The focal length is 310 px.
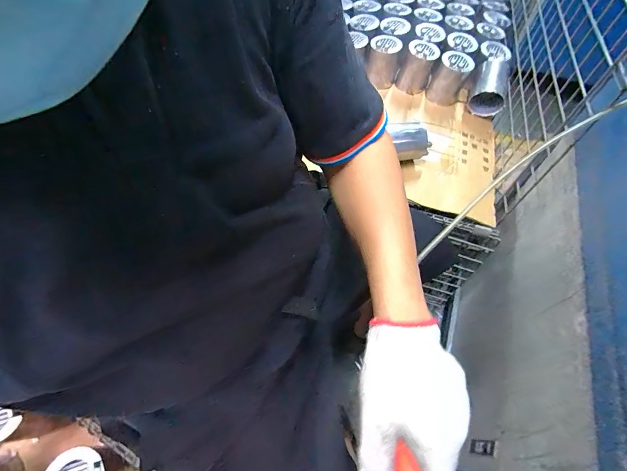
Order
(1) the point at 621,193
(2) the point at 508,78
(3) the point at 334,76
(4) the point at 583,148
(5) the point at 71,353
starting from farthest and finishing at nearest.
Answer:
(2) the point at 508,78
(4) the point at 583,148
(1) the point at 621,193
(3) the point at 334,76
(5) the point at 71,353

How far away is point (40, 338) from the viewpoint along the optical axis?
208 mm

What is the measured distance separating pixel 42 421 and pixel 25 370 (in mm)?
520

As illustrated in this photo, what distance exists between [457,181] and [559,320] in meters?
0.409

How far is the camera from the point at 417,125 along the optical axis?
75.8 centimetres

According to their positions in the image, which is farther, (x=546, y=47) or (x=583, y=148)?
(x=546, y=47)

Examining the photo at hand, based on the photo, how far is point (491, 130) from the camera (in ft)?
2.896

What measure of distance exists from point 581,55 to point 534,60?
0.216m

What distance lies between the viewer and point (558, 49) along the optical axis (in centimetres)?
65.2

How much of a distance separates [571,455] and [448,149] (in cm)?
66.2

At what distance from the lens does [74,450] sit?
1.608 ft

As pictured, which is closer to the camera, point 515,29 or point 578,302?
point 578,302

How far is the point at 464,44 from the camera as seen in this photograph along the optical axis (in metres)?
0.889

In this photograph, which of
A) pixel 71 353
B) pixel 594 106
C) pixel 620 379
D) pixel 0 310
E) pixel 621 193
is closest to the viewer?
pixel 0 310

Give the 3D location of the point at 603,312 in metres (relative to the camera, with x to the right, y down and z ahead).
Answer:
(0.374, 0.099, 0.408)

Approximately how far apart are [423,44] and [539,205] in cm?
53.3

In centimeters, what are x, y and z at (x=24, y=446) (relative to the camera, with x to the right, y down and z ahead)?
(-52.8, 38.5, 57.8)

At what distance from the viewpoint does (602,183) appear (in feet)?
1.670

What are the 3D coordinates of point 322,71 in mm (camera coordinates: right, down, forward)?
(9, -152, 289)

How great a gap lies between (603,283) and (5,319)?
0.629m

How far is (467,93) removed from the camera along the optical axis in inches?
36.31

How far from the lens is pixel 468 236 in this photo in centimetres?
76.6

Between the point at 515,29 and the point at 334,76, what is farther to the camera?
the point at 515,29
